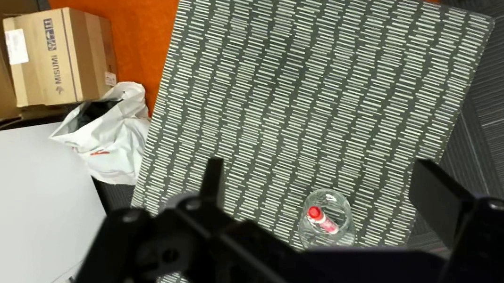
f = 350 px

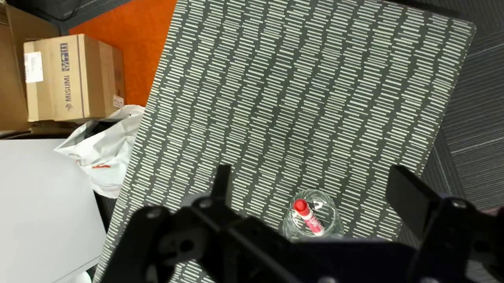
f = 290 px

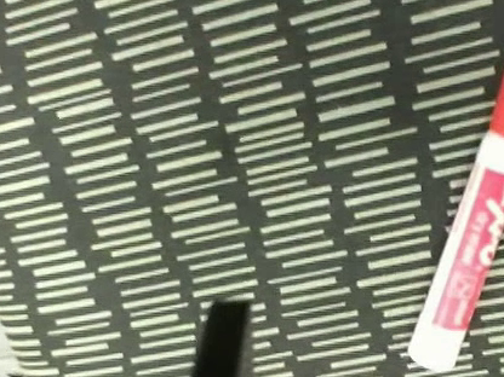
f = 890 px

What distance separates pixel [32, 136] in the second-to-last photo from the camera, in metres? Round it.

1.01 meters

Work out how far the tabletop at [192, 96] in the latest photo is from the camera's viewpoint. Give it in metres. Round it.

0.33 meters

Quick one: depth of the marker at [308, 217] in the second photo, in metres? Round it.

0.39 meters

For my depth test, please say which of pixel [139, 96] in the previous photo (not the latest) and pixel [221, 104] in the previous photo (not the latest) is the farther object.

Pixel [139, 96] in the previous photo (not the latest)

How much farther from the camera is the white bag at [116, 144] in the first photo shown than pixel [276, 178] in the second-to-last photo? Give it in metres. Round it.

0.61 meters

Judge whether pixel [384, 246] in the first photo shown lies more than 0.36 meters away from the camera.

Yes

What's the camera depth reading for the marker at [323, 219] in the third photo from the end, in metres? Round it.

0.50 meters

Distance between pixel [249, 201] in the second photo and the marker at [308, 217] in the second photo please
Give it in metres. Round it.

0.13 meters

